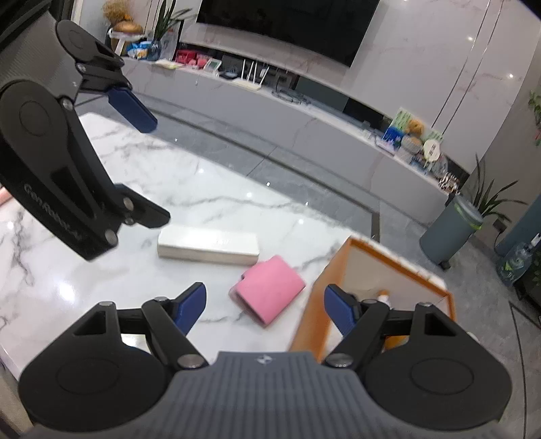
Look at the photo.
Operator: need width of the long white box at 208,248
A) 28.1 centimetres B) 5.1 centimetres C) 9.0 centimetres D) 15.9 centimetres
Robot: B)
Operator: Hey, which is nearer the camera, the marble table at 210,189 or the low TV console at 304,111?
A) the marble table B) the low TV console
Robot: A)
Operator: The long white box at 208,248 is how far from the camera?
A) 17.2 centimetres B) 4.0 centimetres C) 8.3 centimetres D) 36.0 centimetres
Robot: D)
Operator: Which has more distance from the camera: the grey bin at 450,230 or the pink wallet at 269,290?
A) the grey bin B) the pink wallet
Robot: A)
